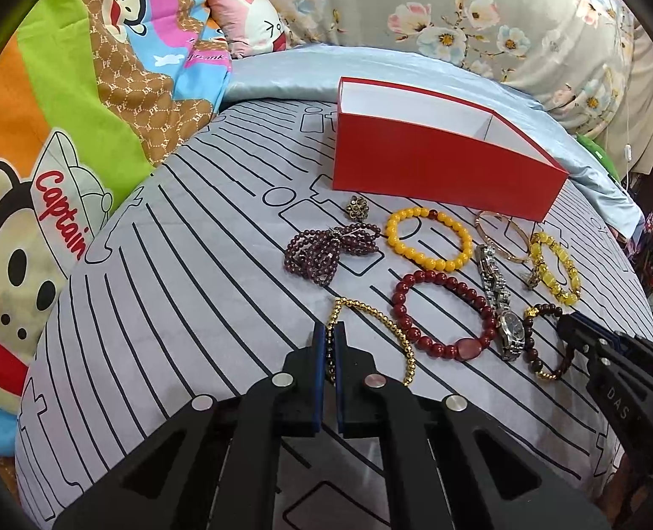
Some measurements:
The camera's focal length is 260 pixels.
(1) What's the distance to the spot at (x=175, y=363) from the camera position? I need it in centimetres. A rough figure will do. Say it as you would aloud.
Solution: eleven centimetres
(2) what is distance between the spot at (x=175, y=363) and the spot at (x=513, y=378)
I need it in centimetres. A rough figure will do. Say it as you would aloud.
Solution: nineteen centimetres
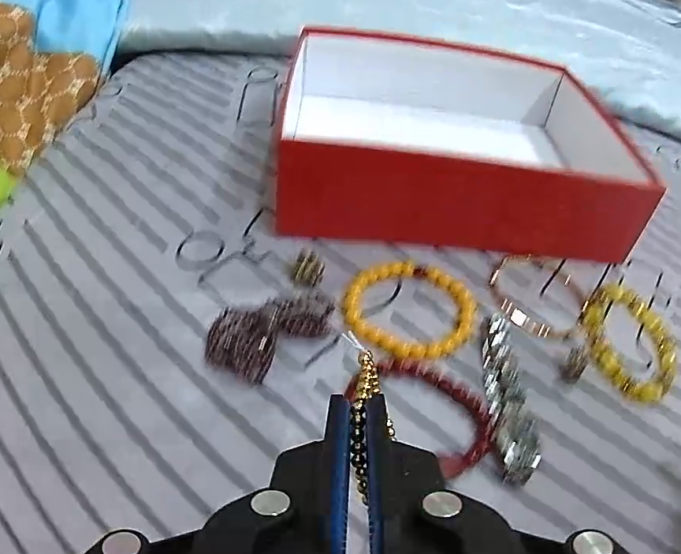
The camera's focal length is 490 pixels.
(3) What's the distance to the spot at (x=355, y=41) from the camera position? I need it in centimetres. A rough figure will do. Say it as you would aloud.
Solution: thirty-six centimetres
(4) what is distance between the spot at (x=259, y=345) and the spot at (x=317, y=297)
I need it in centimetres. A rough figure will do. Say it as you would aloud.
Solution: four centimetres
